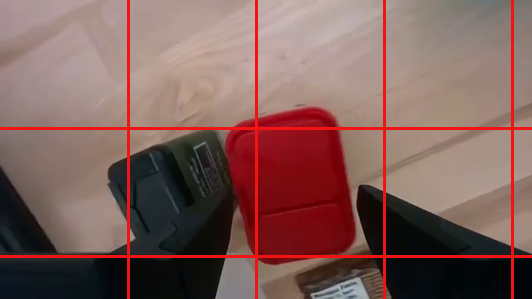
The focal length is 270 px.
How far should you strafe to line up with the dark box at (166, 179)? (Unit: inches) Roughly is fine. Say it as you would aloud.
Left by two inches

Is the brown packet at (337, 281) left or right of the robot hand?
Right

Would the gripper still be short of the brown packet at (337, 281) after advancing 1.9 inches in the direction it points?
Yes

